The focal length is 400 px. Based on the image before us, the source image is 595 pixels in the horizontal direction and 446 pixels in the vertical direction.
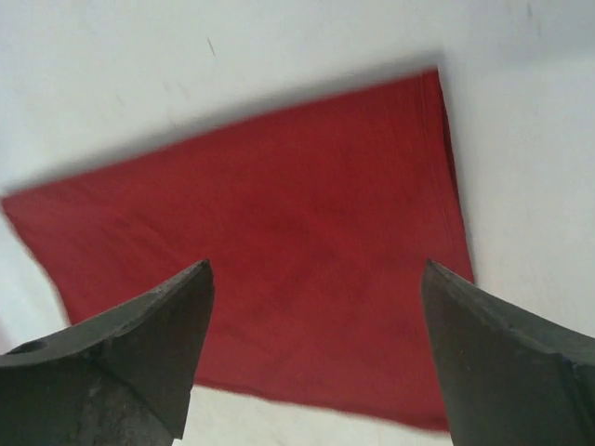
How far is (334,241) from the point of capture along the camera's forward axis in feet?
0.842

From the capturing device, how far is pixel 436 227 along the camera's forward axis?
0.710 feet

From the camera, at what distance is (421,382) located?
0.271 meters

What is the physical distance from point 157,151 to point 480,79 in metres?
0.229

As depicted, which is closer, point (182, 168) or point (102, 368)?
point (102, 368)

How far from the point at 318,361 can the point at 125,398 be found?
9.83 inches

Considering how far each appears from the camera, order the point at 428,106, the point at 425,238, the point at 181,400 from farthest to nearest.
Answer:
1. the point at 425,238
2. the point at 428,106
3. the point at 181,400

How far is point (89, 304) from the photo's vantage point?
476mm

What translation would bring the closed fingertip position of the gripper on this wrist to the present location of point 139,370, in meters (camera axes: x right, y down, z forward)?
(-0.041, 0.015, -0.062)

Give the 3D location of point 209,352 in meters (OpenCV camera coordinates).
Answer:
(-0.083, 0.124, 0.387)

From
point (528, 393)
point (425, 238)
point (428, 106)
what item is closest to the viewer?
point (528, 393)

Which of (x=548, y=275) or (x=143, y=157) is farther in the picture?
(x=143, y=157)

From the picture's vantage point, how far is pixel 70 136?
0.359m

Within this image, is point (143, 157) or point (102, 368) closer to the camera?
point (102, 368)

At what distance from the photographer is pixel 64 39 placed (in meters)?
0.310

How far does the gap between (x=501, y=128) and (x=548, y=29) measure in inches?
1.73

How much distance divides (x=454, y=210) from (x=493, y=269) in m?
0.041

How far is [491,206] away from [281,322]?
18.4cm

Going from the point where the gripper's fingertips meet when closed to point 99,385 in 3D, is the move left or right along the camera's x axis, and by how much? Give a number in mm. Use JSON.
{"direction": "left", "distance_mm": 42}

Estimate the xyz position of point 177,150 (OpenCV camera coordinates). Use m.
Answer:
(-0.087, -0.053, 0.296)

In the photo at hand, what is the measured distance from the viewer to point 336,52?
0.209m

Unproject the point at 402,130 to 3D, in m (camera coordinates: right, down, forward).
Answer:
(0.054, -0.047, 0.202)

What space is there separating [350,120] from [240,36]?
84 millimetres

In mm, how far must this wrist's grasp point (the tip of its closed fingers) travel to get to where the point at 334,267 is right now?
119

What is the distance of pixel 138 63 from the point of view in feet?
0.928

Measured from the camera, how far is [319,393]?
0.330 meters

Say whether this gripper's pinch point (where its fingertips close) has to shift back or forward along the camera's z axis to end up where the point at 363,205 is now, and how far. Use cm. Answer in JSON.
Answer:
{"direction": "forward", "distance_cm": 8.4}
